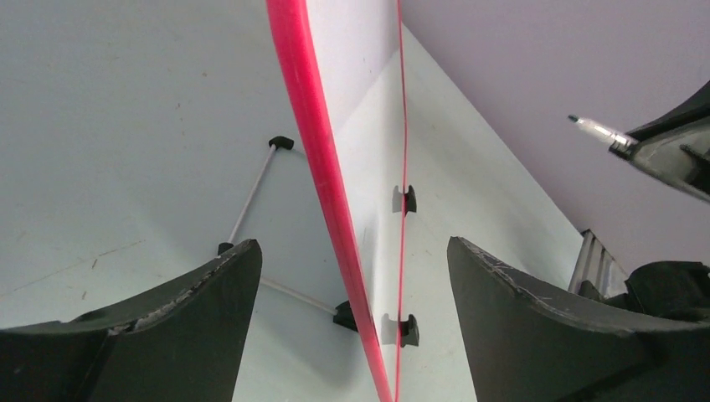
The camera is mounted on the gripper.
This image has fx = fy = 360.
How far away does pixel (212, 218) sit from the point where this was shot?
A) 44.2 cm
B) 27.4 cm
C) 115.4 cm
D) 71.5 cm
B
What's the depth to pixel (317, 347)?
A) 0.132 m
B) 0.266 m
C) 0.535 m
B
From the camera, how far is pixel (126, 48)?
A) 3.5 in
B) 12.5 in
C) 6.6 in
B
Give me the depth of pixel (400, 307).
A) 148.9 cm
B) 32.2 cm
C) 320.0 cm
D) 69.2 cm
B
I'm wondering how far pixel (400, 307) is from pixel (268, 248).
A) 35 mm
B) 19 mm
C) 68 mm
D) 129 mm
D
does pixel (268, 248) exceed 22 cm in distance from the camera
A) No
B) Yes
B
